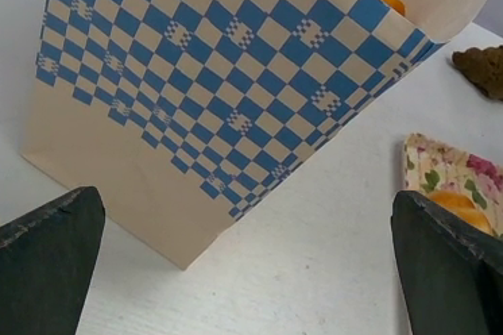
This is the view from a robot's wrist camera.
[INFO] the bag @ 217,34 left/right of gripper: left
[INFO] the bag forward separation from the jaw tips along the approach axis: 9.8 centimetres
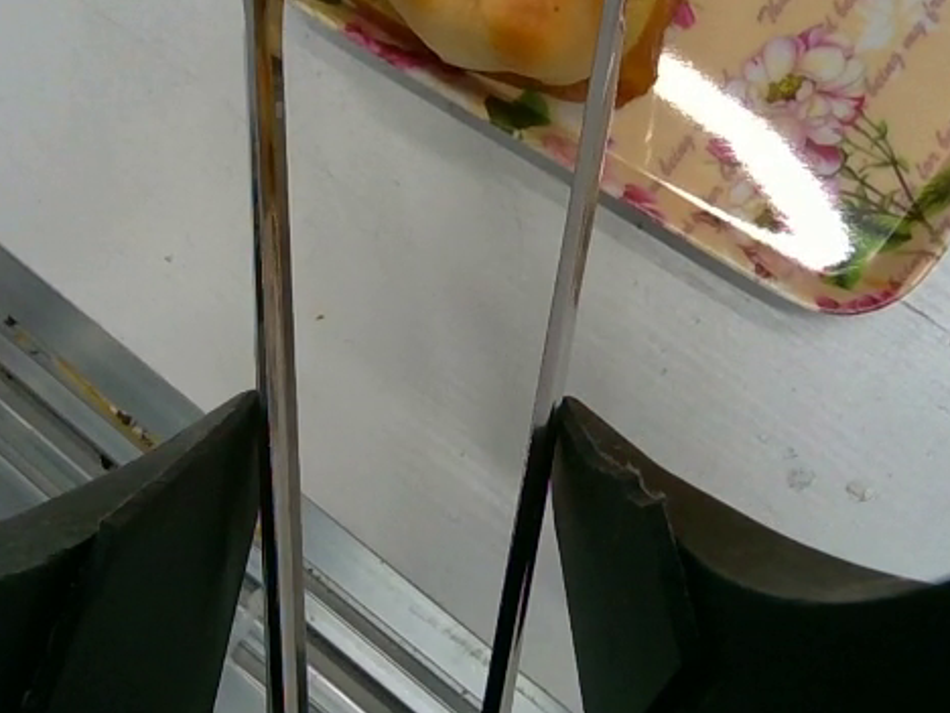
[INFO] the flowered tray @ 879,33 left/right of gripper: right
[INFO] the flowered tray forward separation from the jaw tips along the approach axis: 11.5 centimetres
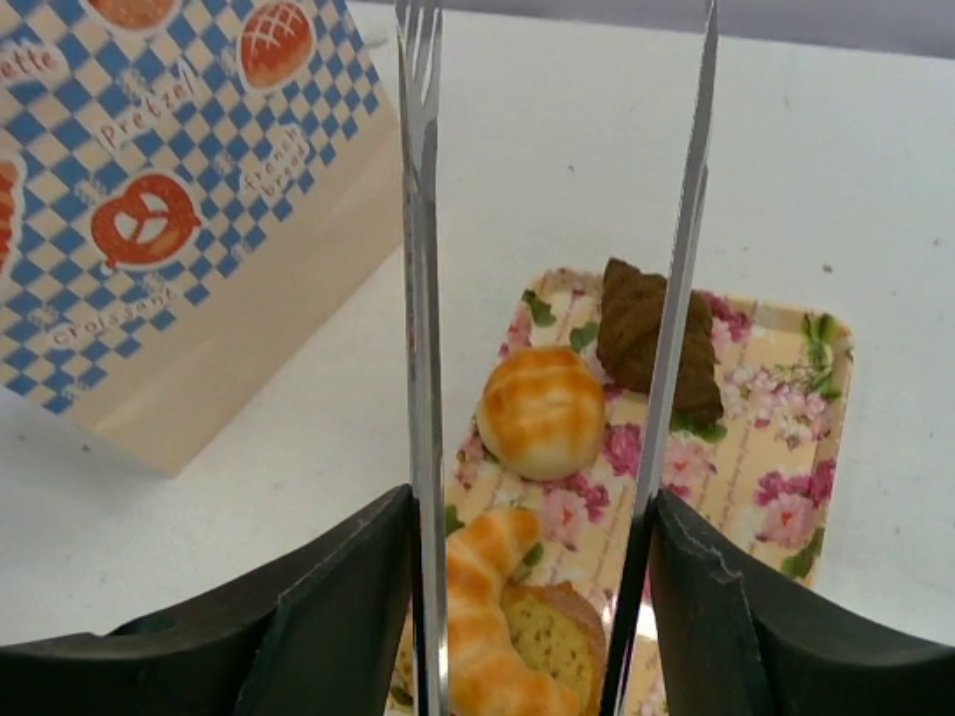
[INFO] the croissant-like roll @ 508,701 left/right of gripper: left
[INFO] the bag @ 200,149 forward separation from the jaw tips along the approach axis: 24.1 centimetres
